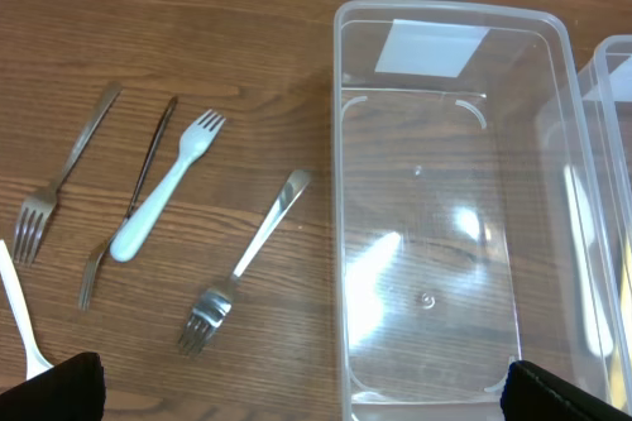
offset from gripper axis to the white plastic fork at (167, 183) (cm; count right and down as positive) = (-12.2, 5.1)
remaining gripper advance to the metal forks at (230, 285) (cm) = 21.9
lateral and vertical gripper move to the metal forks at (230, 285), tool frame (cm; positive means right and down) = (-6.3, 12.3)
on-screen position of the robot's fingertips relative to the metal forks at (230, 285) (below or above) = below
